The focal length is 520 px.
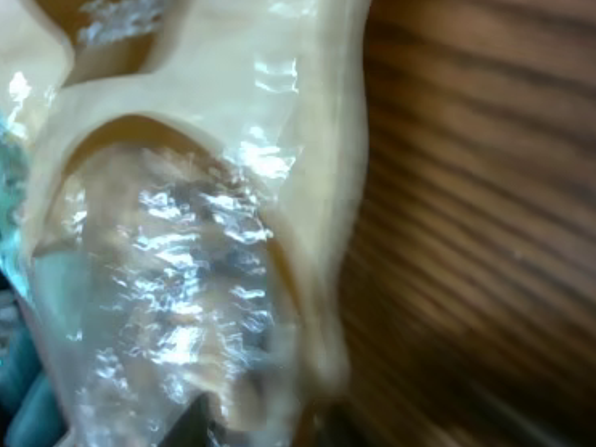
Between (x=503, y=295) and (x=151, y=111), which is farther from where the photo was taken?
(x=151, y=111)

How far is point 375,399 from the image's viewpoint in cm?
10.7

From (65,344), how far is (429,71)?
103 millimetres

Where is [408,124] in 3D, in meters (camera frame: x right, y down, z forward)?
(0.018, -0.016, 0.088)

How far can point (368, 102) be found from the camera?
3.65 inches

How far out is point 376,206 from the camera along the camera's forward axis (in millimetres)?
96

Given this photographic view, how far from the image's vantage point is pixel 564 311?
0.07 meters

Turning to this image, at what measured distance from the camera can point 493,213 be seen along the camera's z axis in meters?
0.08

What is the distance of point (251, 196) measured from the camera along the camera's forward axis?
9.1cm

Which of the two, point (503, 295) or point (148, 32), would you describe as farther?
point (148, 32)

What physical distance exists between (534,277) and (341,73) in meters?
0.04

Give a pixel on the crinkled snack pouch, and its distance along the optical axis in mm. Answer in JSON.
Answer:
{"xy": [188, 232], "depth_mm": 98}

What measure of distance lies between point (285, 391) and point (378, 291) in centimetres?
2.6

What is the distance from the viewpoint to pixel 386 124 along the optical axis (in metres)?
0.09

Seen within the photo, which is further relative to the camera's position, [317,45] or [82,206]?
[82,206]

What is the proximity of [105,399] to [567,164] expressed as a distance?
0.10 m

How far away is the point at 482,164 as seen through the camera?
78 mm

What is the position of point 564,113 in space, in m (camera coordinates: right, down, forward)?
(0.034, -0.014, 0.068)
